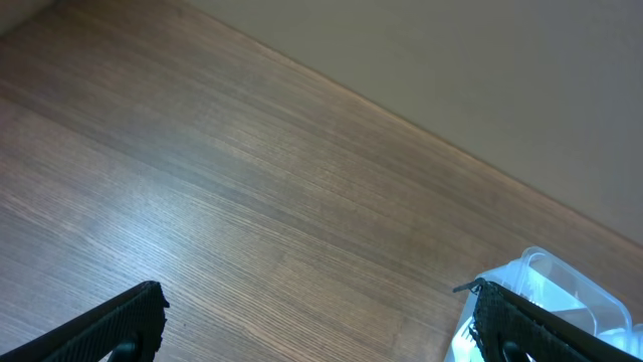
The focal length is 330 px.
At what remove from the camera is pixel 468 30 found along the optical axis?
1.215 feet

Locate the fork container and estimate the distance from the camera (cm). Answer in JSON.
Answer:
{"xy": [563, 292], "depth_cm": 38.2}

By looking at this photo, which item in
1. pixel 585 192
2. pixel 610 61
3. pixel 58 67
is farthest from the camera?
pixel 585 192

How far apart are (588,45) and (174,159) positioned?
48.2cm

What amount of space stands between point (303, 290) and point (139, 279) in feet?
0.591

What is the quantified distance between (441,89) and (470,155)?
0.136 metres

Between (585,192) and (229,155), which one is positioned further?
(585,192)

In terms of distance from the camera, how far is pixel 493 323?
86mm

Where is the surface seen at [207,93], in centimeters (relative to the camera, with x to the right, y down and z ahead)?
(-16.5, -12.8, 46.8)

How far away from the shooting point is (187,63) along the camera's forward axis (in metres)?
0.481

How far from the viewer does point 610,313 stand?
357 mm

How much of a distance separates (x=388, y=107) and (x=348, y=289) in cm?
28.9

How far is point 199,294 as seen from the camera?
1.167ft

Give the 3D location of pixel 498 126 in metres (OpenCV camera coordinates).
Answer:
(0.251, -0.079, 0.459)

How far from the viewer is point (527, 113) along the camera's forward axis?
1.387 ft

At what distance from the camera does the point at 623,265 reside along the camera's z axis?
50.2 centimetres

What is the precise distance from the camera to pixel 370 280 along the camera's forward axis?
0.404 meters

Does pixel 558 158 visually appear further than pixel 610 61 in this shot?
Yes
